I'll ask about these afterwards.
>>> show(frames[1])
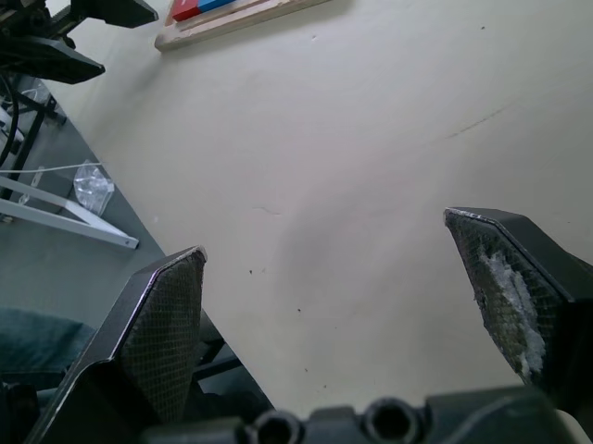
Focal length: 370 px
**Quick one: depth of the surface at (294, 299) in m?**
0.143

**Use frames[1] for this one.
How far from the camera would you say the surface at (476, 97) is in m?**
0.132

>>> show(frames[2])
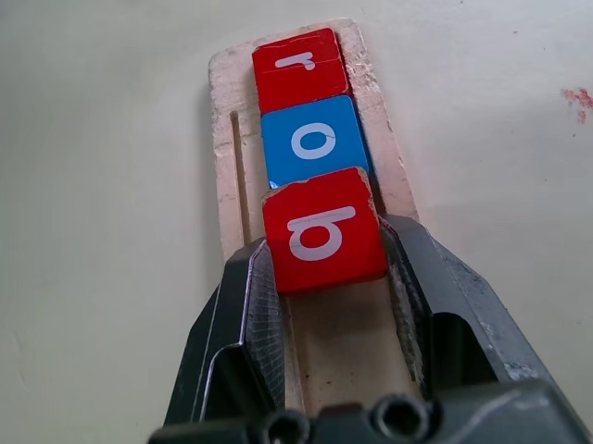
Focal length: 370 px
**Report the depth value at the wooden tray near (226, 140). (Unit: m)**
0.127

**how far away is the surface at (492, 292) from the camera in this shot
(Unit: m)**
0.063

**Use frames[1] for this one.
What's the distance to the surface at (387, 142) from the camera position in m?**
0.145

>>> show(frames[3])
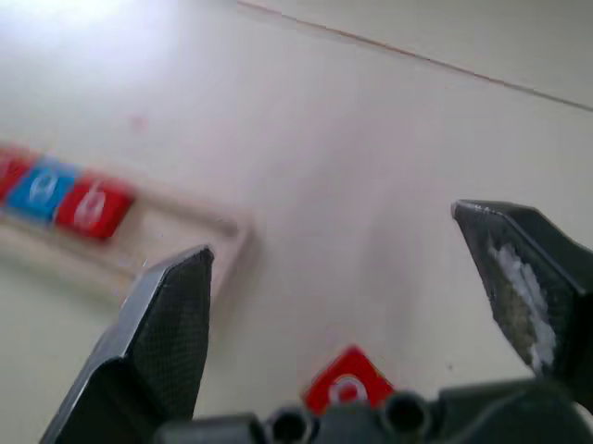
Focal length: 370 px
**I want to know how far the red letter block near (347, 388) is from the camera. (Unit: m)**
0.133

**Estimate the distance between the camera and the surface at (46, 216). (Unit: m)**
0.164

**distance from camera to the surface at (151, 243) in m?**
0.163

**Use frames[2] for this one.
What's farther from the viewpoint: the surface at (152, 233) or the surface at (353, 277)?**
surface at (152, 233)

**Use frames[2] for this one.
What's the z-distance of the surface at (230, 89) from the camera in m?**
0.135

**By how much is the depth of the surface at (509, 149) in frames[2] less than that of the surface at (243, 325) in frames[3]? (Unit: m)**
0.032

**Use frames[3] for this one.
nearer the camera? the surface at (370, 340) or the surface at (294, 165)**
surface at (370, 340)

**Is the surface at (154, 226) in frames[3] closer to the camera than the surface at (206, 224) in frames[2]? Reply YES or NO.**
NO

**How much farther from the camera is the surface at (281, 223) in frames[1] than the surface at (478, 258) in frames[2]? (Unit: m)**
0.054

